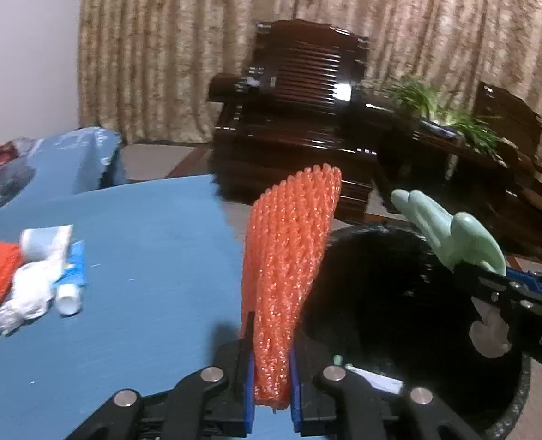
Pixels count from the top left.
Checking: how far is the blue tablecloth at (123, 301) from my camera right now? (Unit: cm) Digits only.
27.9
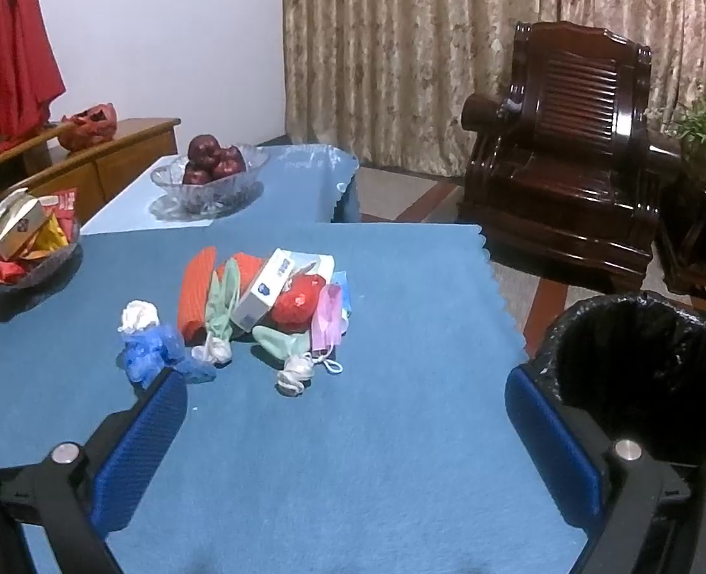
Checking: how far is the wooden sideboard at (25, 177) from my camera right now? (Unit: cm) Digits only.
95.3
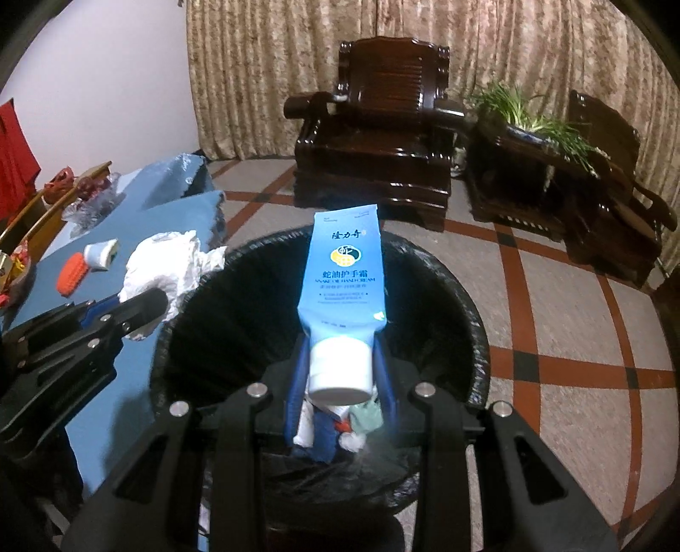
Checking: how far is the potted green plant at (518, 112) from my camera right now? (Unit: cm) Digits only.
90.6
